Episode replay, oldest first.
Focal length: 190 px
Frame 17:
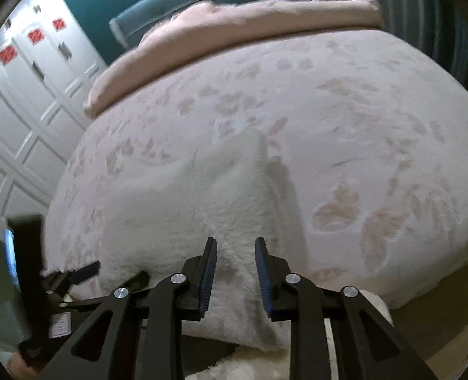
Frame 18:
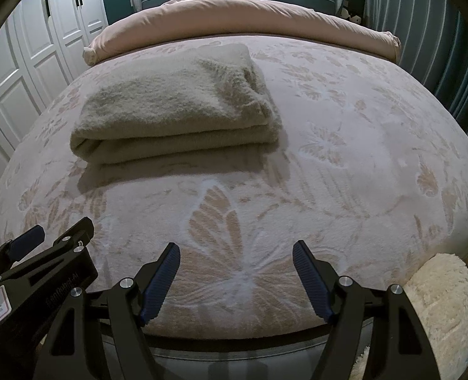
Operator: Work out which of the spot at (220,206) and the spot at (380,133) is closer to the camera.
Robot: the spot at (220,206)
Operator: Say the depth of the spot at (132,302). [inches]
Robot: 2.5 inches
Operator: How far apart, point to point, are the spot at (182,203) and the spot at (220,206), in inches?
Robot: 1.4 inches
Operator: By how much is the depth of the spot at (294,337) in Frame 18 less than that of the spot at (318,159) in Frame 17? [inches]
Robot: 5.5 inches
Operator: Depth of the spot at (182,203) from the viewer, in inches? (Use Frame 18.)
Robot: 6.6 inches
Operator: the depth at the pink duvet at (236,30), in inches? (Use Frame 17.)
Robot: 23.8 inches
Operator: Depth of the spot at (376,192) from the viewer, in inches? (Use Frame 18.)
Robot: 6.5 inches
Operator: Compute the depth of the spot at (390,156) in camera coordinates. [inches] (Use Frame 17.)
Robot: 8.2 inches
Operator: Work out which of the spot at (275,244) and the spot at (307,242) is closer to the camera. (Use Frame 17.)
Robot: the spot at (275,244)
